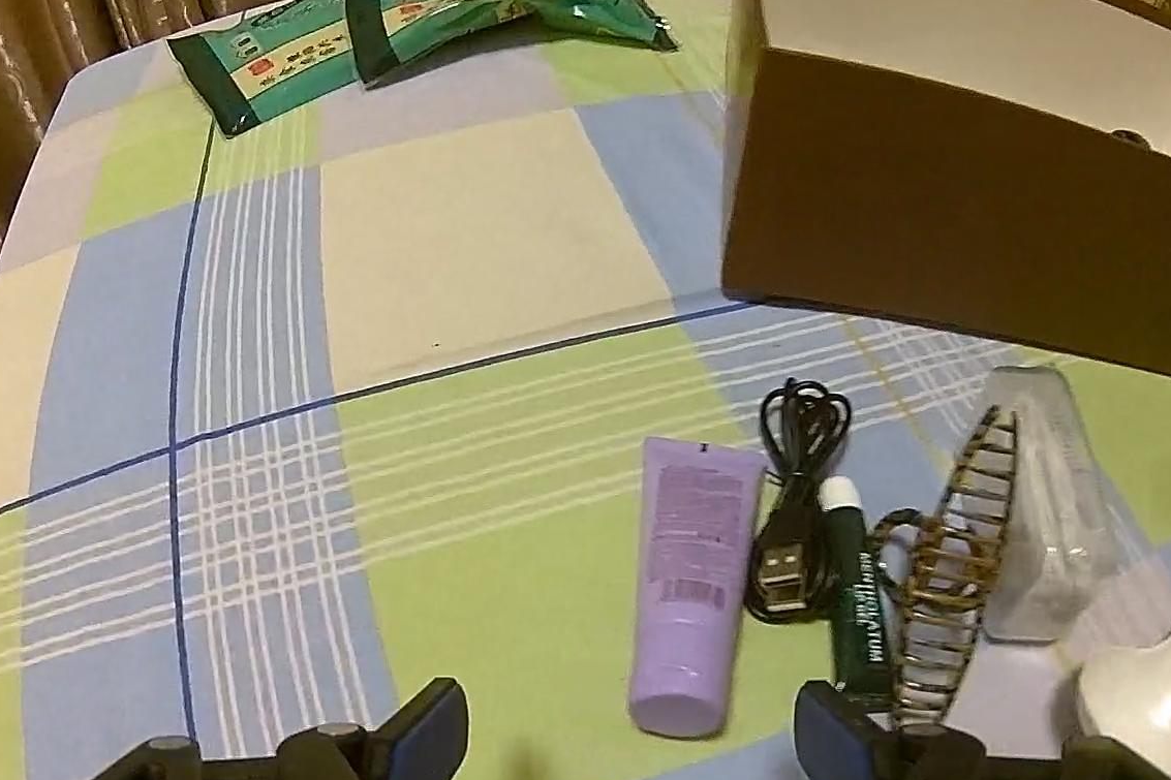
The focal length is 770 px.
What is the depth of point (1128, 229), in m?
0.253
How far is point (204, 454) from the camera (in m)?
0.268
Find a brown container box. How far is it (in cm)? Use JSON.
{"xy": [1011, 232], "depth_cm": 26.9}
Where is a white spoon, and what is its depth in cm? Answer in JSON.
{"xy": [1166, 666], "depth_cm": 22.3}
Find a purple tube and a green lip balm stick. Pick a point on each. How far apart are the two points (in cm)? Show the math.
Purple tube: pixel (690, 584), depth ≈ 22.2 cm
Green lip balm stick: pixel (861, 615), depth ≈ 23.7 cm
Offset in the image plane ≈ 5.7 cm
Depth offset = 23.7 − 22.2 = 1.5 cm
Straight-line distance = √(offset in the image plane² + depth offset²) = √(5.7² + 1.5²) = 5.9 cm
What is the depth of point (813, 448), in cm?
26.8
